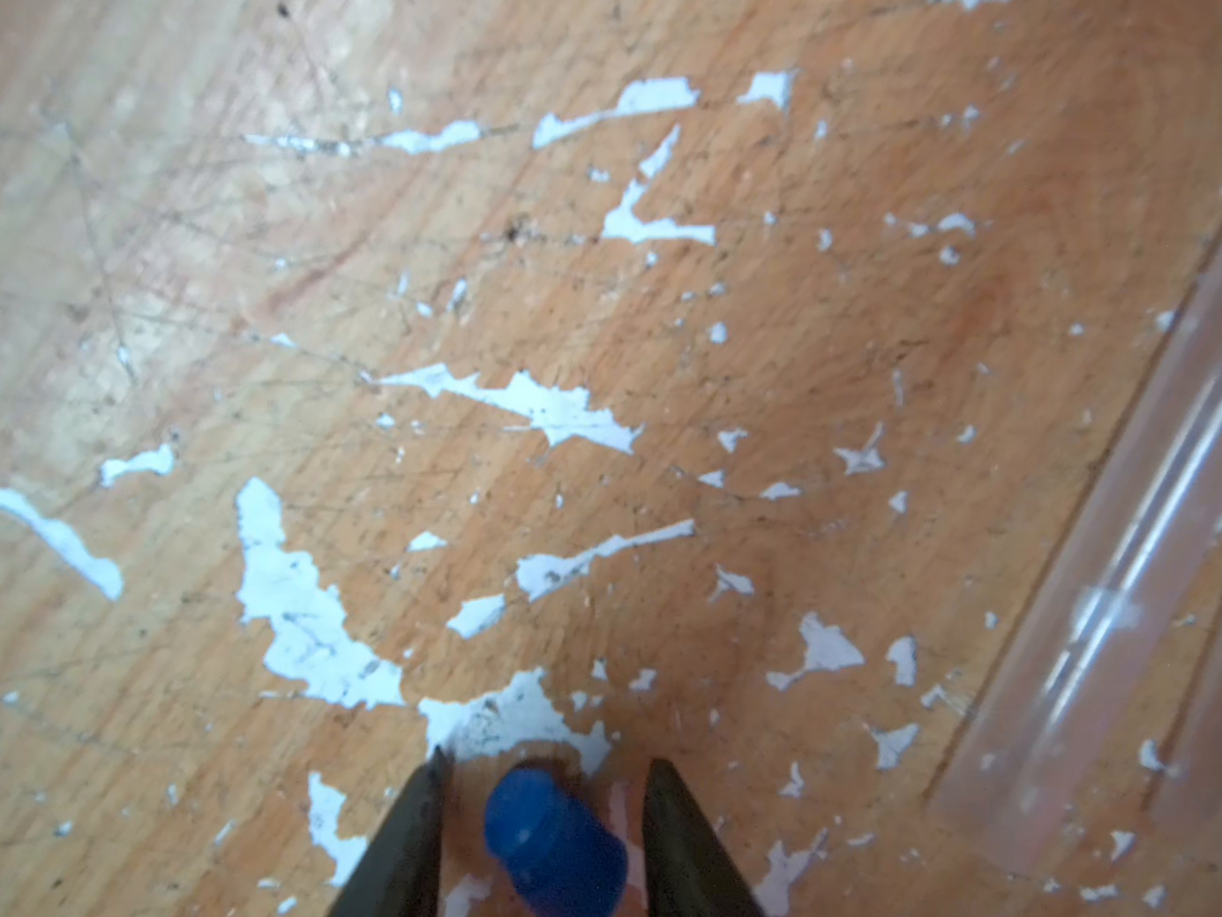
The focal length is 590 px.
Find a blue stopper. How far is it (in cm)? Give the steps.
Pixel: (553, 849)
Opposite edges: (491, 793), (613, 914)
Apparent span = sqrt((613 - 491)^2 + (914 - 793)^2) = 172 px
True span: about 2.6 cm
Distance from the camera = focal length * true span / apparent span = 590 * 2.6 / 172 = 8.9 cm
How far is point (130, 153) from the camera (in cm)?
7.6
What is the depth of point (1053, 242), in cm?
9.2
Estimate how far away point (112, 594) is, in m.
0.086
